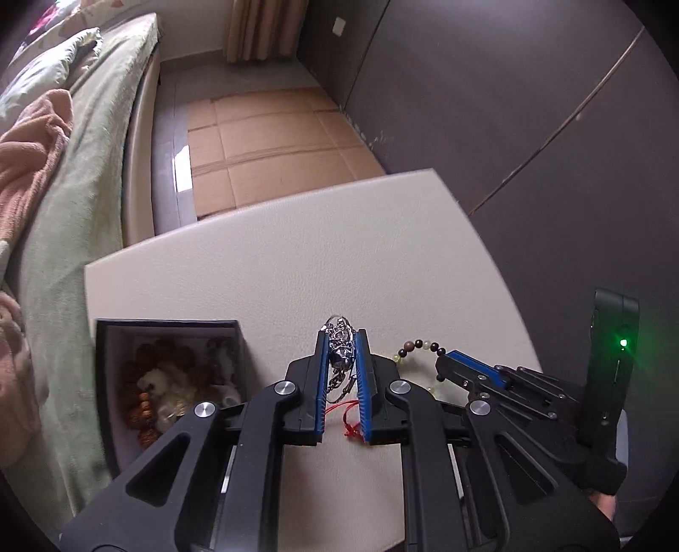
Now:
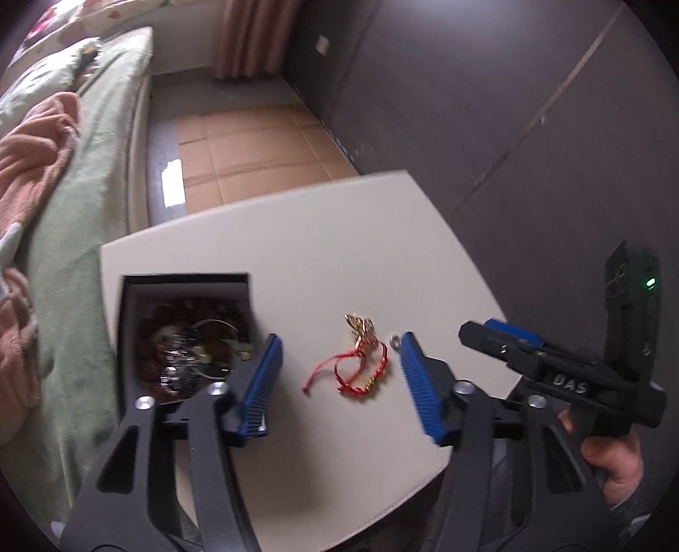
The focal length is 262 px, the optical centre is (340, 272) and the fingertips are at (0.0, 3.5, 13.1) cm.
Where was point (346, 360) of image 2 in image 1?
[354, 408]
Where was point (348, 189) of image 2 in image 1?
[366, 190]
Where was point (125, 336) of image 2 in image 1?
[107, 380]
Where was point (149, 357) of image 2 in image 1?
[133, 404]
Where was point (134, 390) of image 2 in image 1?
[122, 438]
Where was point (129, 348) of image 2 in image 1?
[112, 393]
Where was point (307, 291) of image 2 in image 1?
[314, 319]
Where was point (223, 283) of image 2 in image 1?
[209, 328]
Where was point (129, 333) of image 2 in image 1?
[111, 377]
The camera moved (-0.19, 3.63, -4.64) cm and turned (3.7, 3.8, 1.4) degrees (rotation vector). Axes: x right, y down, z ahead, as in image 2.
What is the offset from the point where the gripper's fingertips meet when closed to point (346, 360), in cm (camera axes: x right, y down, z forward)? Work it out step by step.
Same point in image 1: (354, 408)
Lens distortion: too large to triangulate
Depth by eye ≈ 23.4 cm
Right of the camera ≈ 0.6 cm
Down from the camera ≈ 8.3 cm
Offset = (right, down, depth) − fingertips = (0.6, 8.3, 23.4) − (0.0, 3.5, 13.1) = (0.6, 4.8, 10.3) cm
Would the fingertips close on that exact spot? no
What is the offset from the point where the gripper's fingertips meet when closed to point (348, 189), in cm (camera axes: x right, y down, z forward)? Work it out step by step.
Same point in image 1: (366, 190)
Lens distortion: small
With the camera's turn undone = (366, 190) rotated by (-3.7, -3.8, -1.4) degrees = (346, 208)
Shift in y = 208 − 189 = 19 px
Pixels from centre = 208 − 272 = -64 px
Depth = (focal length × move down − pixels from centre × move ahead) / shift = (262 × 3.63 − (-64) × (-4.64)) / 19 = (951.06 − 296.96) / 19 = 654.1 / 19 = 34.4 cm
Right of the camera ≈ 1.1 cm
Down from the camera ≈ -11.2 cm
Offset = (right, down, depth) − fingertips = (1.1, -11.2, 34.4) − (0.0, 3.5, 13.1) = (1.1, -14.7, 21.3) cm
Would the fingertips close on that exact spot? no
